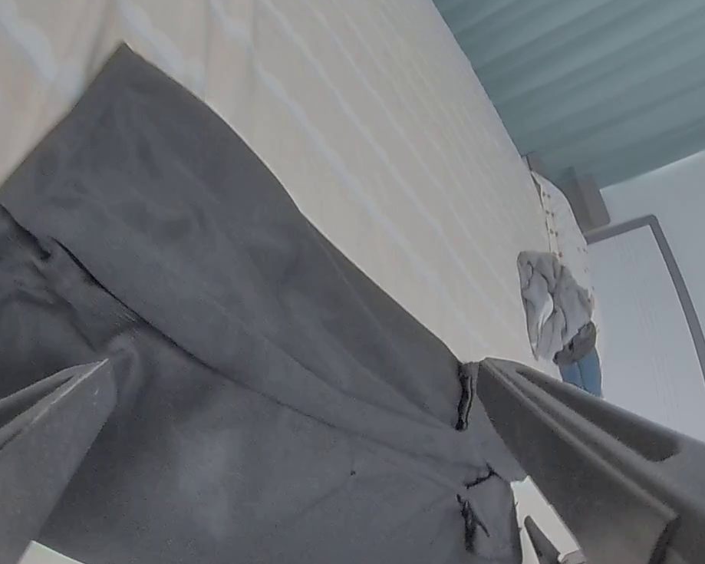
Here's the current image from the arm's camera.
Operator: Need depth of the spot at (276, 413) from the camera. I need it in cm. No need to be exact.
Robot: Around 20 centimetres.
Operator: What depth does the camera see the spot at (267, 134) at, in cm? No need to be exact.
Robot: Around 25 centimetres.
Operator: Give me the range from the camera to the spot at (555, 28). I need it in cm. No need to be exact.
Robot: Around 137 centimetres.
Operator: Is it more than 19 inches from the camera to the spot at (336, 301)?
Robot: No.
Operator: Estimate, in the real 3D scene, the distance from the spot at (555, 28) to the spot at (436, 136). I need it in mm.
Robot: Around 1341 millimetres.
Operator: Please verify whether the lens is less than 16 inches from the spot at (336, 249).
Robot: Yes.
